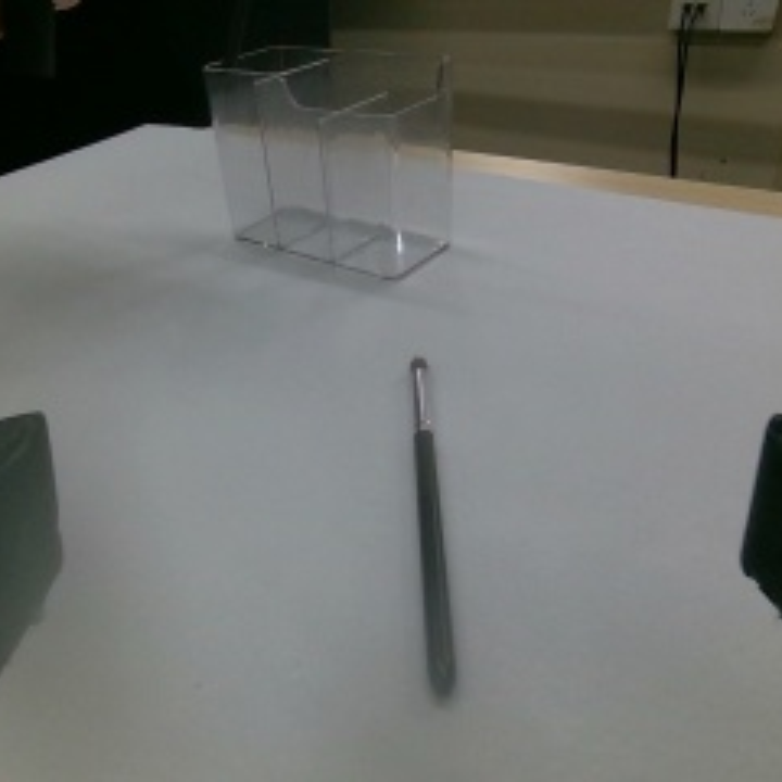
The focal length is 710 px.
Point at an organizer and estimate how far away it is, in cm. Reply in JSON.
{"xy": [337, 154], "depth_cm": 34.9}
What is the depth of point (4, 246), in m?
0.467
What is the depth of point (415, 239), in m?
0.372
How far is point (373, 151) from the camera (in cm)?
33.5
